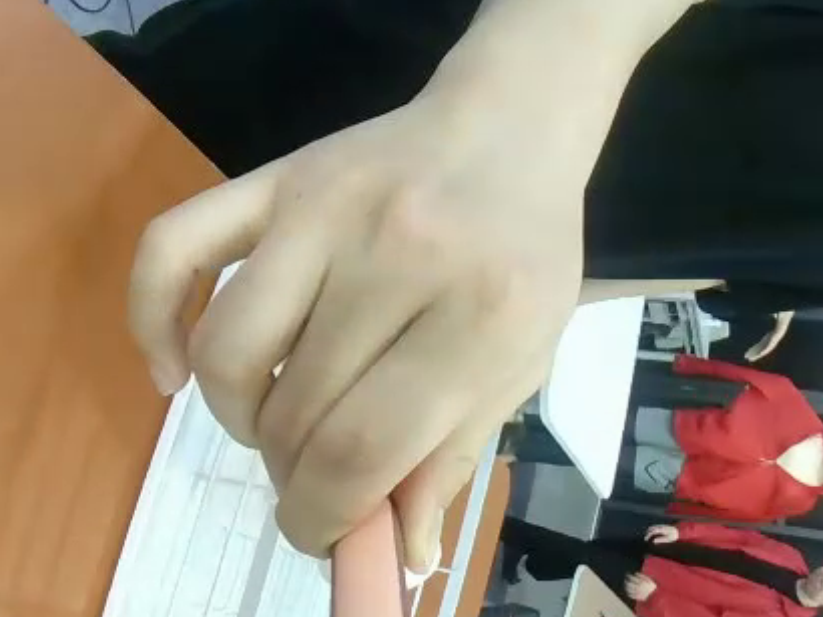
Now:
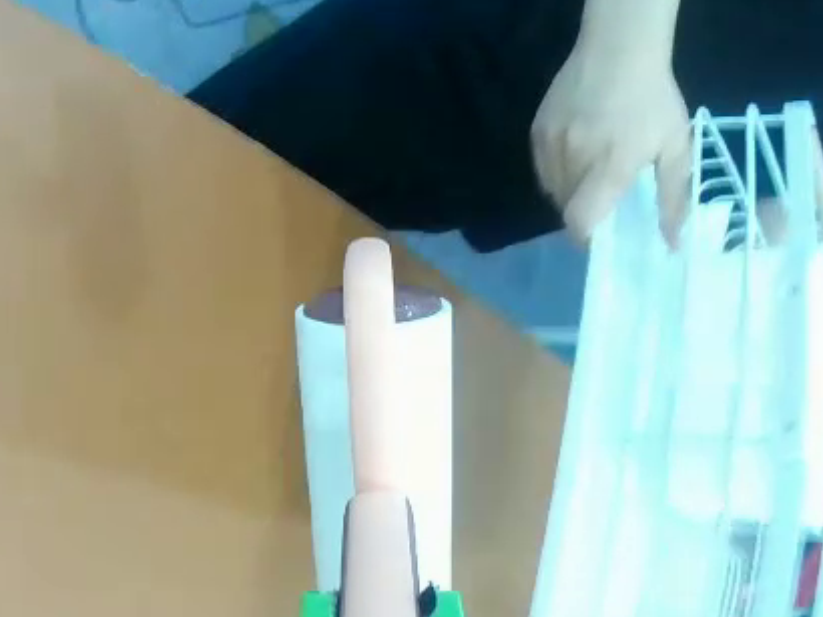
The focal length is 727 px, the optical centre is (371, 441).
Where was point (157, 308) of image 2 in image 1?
[96, 301]
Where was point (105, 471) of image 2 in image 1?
[25, 451]
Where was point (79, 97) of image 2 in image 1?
[58, 85]
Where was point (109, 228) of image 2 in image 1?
[64, 215]
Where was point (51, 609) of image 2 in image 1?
out of view
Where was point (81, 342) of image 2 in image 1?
[21, 320]
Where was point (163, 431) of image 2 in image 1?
[84, 421]
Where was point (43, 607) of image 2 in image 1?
out of view
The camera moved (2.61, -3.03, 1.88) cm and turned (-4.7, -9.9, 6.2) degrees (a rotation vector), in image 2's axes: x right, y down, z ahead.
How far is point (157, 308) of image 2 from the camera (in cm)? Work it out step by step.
Same point in image 1: (96, 301)
Lens distortion: too large to triangulate
Estimated depth ≈ 47.2 cm
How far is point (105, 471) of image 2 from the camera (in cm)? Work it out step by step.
Same point in image 1: (25, 451)
Lens distortion: too large to triangulate
Estimated depth ≈ 45.0 cm
